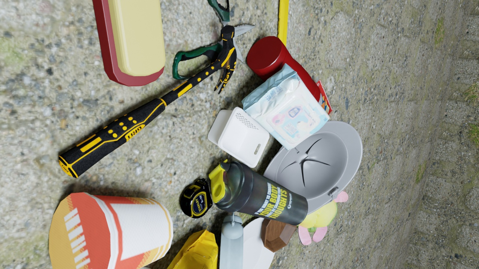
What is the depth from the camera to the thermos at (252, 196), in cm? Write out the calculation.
Edges: (209, 173), (300, 223)
Actual size across the line of sight ≈ 20.5 cm
Size in pixels = √((300 - 209)² + (223 - 173)²) = 104 px
Focal length ≈ 340 px
Depth = focal length × actual size / size in pixels = 340 × 20.5 / 104 = 67.0 cm
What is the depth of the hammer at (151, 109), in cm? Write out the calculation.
Edges: (71, 176), (235, 49)
Actual size across the line of sight ≈ 30.8 cm
Size in pixels = √((235 - 71)² + (176 - 49)²) = 207 px
Depth = focal length × actual size / size in pixels = 340 × 30.8 / 207 = 50.6 cm
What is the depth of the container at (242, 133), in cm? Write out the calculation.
Edges: (215, 118), (263, 150)
Actual size across the line of sight ≈ 11.2 cm
Size in pixels = √((263 - 215)² + (150 - 118)²) = 58 px
Depth = focal length × actual size / size in pixels = 340 × 11.2 / 58 = 65.7 cm
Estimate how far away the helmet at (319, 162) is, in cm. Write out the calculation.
Edges: (349, 124), (291, 191)
Actual size across the line of sight ≈ 21.1 cm
Size in pixels = √((349 - 291)² + (191 - 124)²) = 89 px
Depth = focal length × actual size / size in pixels = 340 × 21.1 / 89 = 80.6 cm
